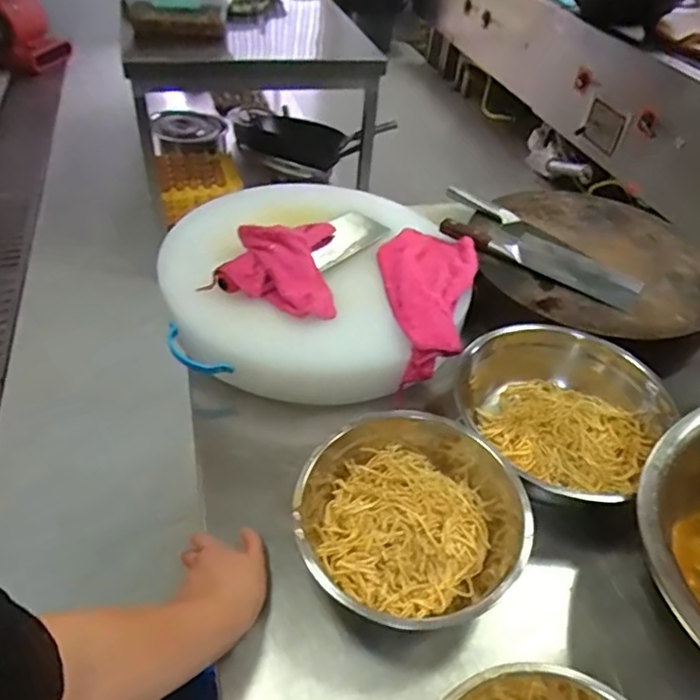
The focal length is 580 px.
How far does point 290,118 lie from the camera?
7.624 feet

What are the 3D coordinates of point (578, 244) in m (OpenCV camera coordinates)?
(0.370, -0.172, 0.930)

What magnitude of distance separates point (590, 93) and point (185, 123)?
5.056 ft

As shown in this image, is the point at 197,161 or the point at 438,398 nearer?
the point at 438,398

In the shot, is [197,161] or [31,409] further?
[197,161]

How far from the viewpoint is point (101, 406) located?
5.365ft

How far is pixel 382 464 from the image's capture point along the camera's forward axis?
0.656m

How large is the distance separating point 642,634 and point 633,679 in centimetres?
4.8

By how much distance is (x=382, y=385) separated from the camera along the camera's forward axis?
2.585 feet

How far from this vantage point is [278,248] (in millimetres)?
779

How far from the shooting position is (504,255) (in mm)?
888

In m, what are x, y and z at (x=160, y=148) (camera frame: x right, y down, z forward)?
(-0.658, -0.700, 2.020)

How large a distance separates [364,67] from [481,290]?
1.176m

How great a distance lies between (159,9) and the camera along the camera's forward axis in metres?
1.439

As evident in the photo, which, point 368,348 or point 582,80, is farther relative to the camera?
point 582,80

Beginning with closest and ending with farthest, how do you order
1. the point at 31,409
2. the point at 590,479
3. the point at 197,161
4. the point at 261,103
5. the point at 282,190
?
the point at 590,479 < the point at 282,190 < the point at 31,409 < the point at 197,161 < the point at 261,103

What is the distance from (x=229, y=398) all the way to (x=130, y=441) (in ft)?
3.318

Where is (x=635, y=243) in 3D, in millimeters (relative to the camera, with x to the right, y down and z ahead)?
(482, -180, 967)

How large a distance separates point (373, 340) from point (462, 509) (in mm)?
250

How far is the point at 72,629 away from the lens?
0.345m

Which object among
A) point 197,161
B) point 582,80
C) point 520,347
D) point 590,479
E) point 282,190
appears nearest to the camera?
point 590,479

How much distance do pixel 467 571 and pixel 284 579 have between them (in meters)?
0.188

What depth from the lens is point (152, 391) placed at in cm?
164.0
